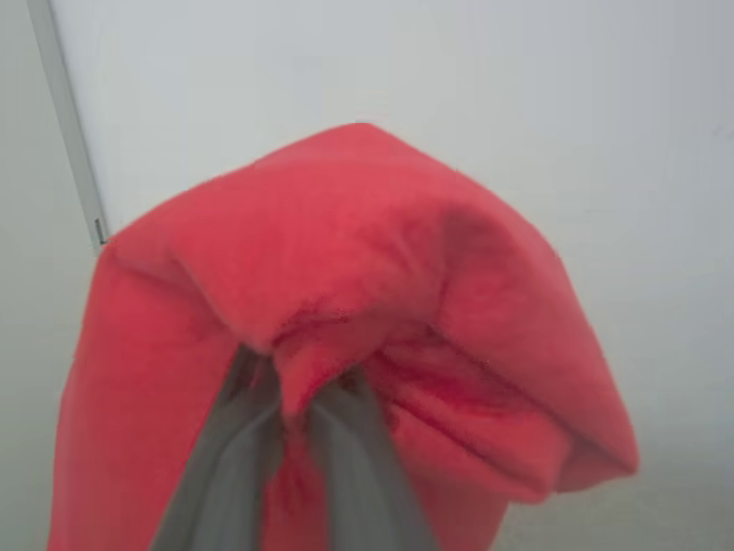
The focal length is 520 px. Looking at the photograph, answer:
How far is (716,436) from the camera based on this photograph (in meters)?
0.561

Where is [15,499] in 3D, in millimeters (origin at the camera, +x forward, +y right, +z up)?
(557, -416, -265)

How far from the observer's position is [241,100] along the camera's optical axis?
566 mm

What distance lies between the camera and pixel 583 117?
1.566ft

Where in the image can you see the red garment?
(331, 256)

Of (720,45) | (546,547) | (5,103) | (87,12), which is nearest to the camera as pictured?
(546,547)

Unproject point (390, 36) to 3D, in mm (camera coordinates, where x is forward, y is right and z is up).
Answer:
(495, 21, 229)

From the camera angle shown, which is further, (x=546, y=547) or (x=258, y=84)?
(x=258, y=84)

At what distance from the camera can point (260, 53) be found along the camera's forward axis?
0.538 metres

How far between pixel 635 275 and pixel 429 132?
0.802ft

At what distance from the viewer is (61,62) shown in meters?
0.563

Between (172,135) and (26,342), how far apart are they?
29.9 cm

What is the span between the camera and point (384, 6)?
486mm

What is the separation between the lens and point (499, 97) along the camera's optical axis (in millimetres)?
490

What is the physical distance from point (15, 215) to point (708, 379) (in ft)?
2.453

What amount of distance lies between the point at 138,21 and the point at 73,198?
0.223 meters

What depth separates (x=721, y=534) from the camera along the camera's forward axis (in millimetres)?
393

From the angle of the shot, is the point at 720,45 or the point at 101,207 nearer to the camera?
the point at 720,45
